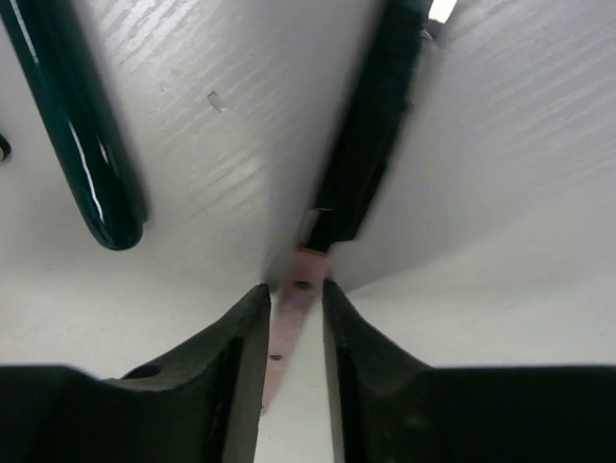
> Tell me how much more distant the spot at 365,313 is than the spot at 181,369. Report lengths in centimetres. Leave out the unit.
7.8
> I need to know: is the spot at 558,265 nearer the camera than the spot at 252,432 is? Reply YES or NO.
NO
> Range to the spot at 367,107, in centimetres? Leave out the unit.
10.3
> what is distance of the spot at 225,337 to the camera
Report lengths in centimetres. Leave out the unit.
9.4
> Estimate the distance from the camera to the spot at 145,102. Report lengths in centimetres. Leave out the unit.
10.7
